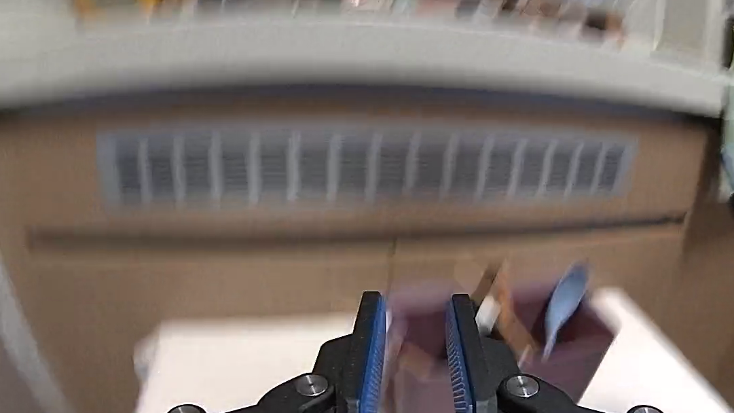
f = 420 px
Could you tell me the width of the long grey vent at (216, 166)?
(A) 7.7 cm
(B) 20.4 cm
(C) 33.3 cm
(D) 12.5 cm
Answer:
A
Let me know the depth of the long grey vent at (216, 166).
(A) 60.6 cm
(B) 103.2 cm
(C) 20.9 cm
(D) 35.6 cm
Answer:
D
